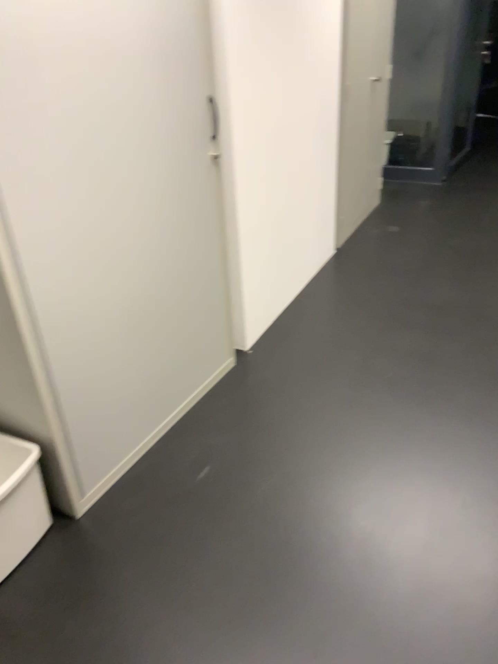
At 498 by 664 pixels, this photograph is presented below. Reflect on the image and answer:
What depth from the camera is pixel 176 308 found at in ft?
6.82

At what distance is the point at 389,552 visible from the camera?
1.62 meters

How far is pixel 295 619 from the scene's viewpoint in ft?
4.78

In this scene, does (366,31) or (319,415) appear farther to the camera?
(366,31)

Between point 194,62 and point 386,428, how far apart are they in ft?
4.95

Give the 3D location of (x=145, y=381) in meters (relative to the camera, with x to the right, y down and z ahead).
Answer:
(-0.38, 0.21, 2.00)

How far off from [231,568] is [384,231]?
9.44 feet

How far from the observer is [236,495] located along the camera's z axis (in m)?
1.85

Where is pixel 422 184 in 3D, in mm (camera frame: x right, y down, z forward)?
(1526, -1227, 4777)

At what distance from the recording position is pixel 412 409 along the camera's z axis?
219cm

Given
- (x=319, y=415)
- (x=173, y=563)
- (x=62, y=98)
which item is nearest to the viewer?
(x=62, y=98)

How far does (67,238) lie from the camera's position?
1521 millimetres

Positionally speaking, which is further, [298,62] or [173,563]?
[298,62]

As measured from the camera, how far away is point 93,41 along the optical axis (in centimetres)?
145

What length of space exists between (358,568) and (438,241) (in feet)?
8.61

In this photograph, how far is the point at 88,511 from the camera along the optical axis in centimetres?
182

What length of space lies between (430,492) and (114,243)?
1.30 meters

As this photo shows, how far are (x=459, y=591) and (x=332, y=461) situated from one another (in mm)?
589

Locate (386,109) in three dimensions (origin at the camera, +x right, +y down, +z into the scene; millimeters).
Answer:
(1167, -1818, 4609)

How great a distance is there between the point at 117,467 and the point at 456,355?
5.13 feet

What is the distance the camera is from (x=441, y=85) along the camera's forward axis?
14.5 feet

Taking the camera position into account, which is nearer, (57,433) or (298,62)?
(57,433)

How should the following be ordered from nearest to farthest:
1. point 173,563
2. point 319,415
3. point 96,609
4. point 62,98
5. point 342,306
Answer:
point 62,98, point 96,609, point 173,563, point 319,415, point 342,306
